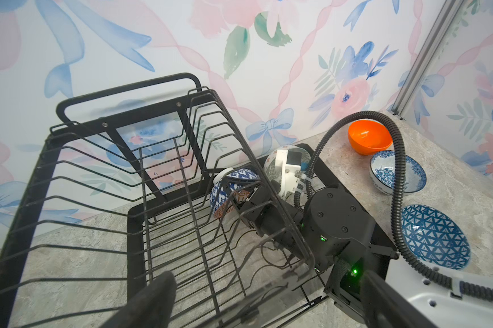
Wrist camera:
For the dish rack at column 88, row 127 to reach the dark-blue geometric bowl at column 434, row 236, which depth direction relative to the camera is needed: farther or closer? farther
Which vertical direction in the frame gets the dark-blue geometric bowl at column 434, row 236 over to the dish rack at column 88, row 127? up
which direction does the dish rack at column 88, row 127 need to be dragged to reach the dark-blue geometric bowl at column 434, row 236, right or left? right
